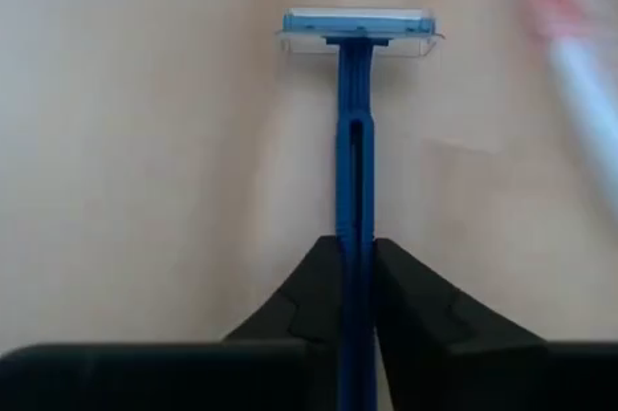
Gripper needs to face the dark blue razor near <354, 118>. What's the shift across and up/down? Left 1 mm / up 35 mm
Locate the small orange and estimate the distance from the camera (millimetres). I don't see a small orange.
